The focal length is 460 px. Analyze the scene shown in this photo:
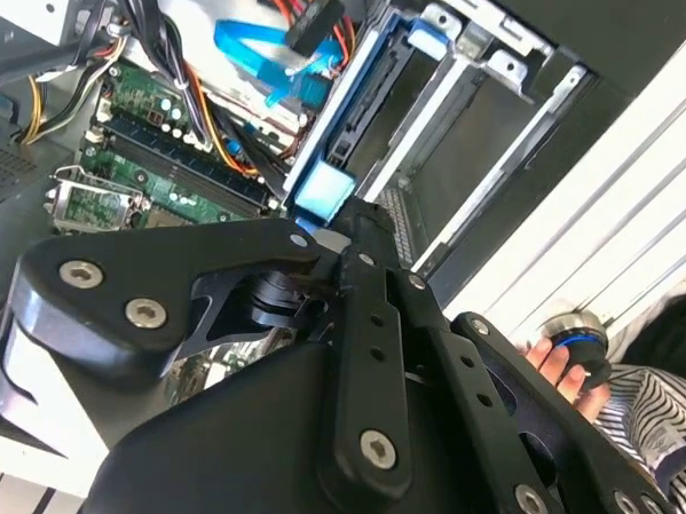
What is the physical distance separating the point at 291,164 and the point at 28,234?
0.23 metres

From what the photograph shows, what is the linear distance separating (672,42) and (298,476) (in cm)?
20.6

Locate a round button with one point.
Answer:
(574, 335)

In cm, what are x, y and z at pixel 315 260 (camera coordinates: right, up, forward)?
(-0.7, -0.1, 11.8)

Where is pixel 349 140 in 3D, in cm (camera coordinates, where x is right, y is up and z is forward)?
(0.3, 5.6, 21.7)

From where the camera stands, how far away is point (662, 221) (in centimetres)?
40.9

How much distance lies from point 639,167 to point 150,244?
16.46 inches

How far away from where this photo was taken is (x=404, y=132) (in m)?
0.22

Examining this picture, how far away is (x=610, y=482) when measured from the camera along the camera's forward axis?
8.8 centimetres

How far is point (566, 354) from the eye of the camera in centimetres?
44.7

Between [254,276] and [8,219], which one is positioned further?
[8,219]

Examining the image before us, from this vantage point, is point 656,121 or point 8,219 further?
point 656,121

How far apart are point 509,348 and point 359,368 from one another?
0.186 feet

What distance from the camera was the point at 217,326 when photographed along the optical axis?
0.357 feet

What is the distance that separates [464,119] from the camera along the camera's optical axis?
0.34 m

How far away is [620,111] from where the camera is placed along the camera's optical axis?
18.8cm

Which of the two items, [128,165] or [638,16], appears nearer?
[638,16]

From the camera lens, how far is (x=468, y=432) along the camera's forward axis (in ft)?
0.26
